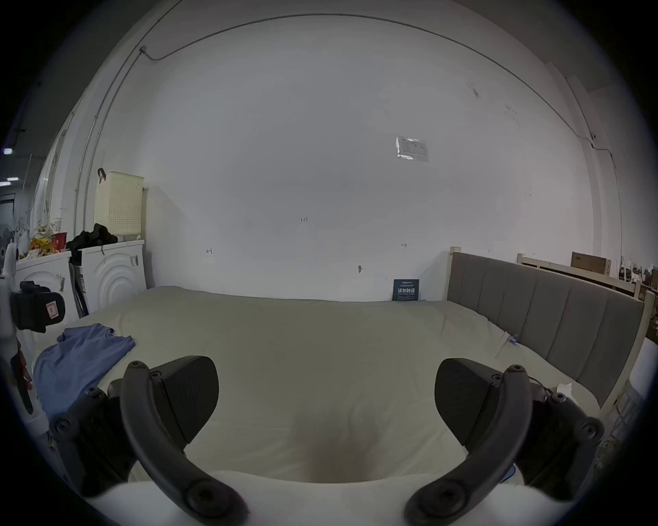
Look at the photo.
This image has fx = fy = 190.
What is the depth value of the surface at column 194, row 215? 110 centimeters from the camera.
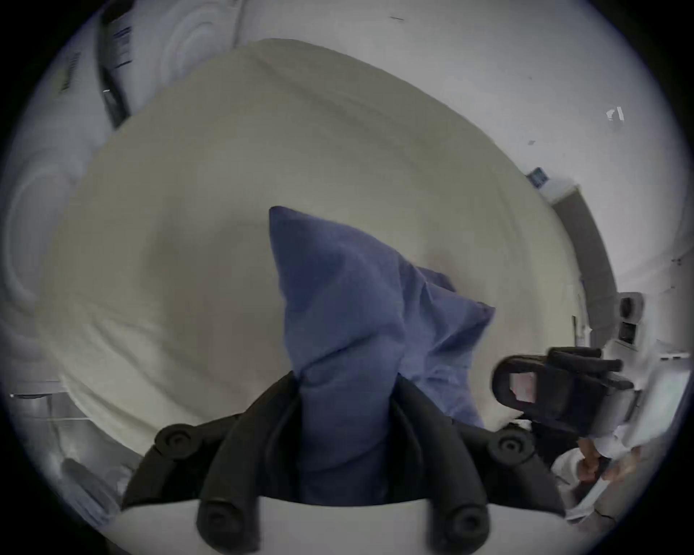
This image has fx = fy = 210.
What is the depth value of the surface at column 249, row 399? 13 centimeters from the camera.
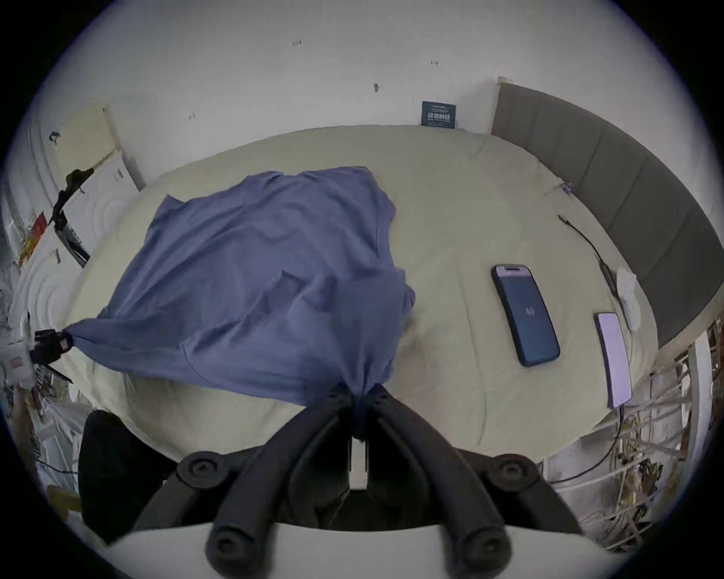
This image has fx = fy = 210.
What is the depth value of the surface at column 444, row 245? 30 centimeters from the camera.
